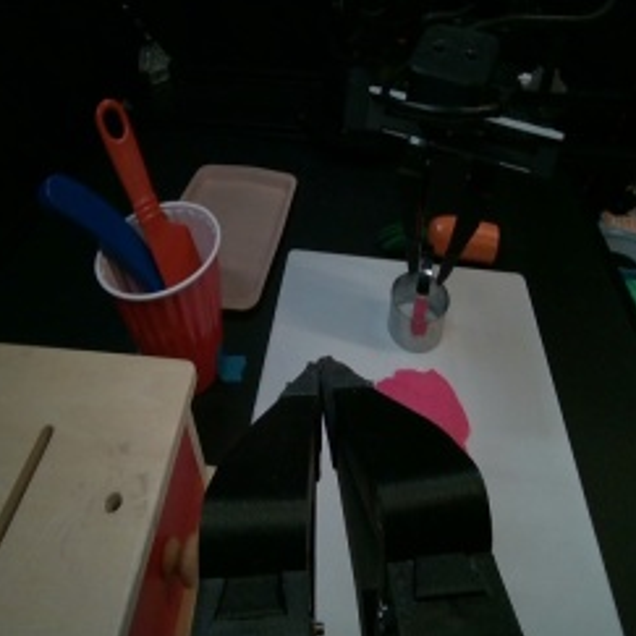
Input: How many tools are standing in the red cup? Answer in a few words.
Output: Two tools
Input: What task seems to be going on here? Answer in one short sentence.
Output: A robot seems to be cutting shapes from pink dough with a metal cutter.
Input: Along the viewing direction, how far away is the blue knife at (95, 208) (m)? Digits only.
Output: 0.300
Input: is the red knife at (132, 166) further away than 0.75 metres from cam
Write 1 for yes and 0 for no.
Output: 0
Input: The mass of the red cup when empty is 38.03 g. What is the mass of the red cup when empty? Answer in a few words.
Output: 38.03 g
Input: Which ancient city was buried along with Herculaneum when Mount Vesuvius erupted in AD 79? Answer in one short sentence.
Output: The city of Pompeii was buried in that eruption.
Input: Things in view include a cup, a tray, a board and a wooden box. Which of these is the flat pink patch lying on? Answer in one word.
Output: Board
